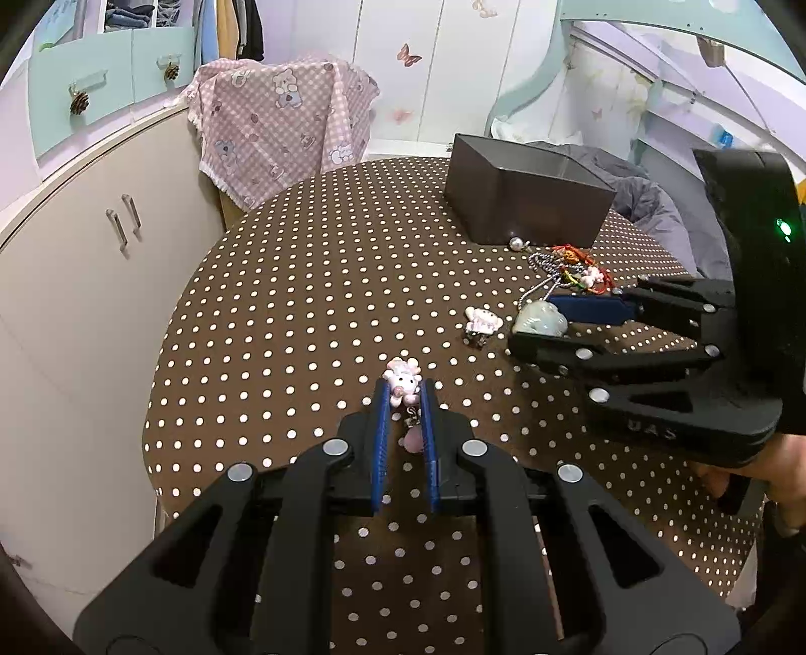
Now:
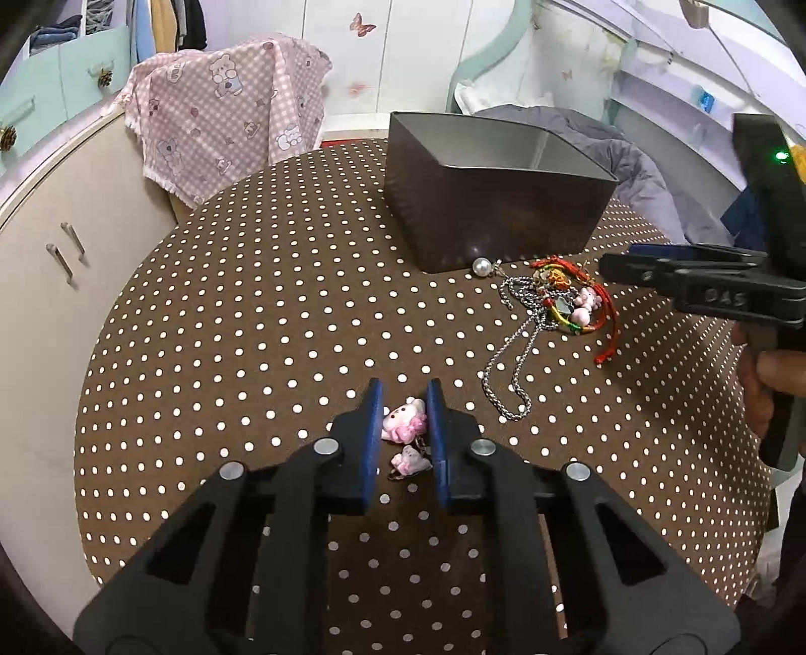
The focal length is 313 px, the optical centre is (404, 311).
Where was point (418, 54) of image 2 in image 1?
[459, 87]
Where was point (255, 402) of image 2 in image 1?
[359, 299]
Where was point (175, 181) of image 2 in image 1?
[227, 180]
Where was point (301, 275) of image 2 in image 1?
[389, 234]
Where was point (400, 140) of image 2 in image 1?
[461, 150]
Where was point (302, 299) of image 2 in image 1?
[391, 246]
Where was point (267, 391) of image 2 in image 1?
[368, 294]
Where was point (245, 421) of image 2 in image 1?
[350, 309]
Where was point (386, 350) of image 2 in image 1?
[452, 280]
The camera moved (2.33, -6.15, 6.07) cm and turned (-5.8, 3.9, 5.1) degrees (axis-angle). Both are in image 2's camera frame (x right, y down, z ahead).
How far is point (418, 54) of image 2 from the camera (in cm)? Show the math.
In image 1: (459, 87)
Lens distortion: too large to triangulate
Estimated depth ≈ 114.3 cm
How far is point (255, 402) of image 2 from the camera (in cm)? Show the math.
In image 1: (359, 299)
Lens distortion: too large to triangulate
Estimated depth ≈ 11.8 cm
